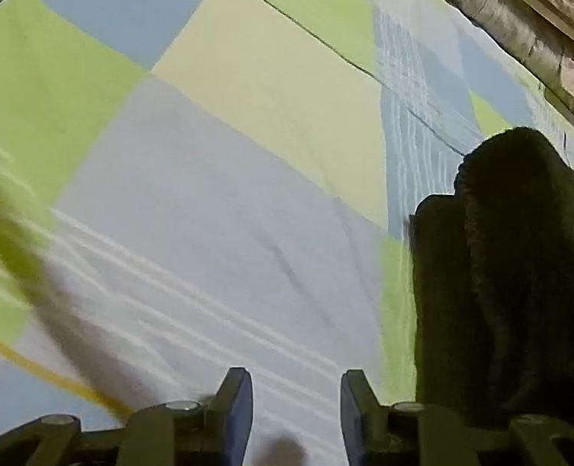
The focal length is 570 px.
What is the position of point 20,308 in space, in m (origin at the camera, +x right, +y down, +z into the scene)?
(-0.074, 0.021, 0.148)

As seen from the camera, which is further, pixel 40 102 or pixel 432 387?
pixel 432 387

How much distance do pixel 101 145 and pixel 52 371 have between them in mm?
94

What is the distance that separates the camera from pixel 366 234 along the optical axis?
0.949 ft

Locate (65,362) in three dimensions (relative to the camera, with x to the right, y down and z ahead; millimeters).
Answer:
(-61, 35, 148)

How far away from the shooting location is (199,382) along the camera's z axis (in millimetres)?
174

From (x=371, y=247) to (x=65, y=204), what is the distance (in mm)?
157

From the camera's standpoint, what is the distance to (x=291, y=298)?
227mm

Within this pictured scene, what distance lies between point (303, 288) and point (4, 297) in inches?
4.87

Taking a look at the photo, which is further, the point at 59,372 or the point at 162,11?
the point at 162,11

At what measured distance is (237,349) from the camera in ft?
0.635

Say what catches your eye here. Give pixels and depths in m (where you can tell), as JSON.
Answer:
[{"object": "checked bedspread", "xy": [83, 100], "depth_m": 0.213}, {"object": "black garment", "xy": [527, 290]}]

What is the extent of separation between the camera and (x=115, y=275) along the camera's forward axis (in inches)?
7.01

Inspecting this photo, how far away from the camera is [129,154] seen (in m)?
0.214

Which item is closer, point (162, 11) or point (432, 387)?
point (432, 387)

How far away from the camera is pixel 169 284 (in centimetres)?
19.1

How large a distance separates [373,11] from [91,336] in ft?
1.556

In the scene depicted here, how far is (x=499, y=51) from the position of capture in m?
0.797
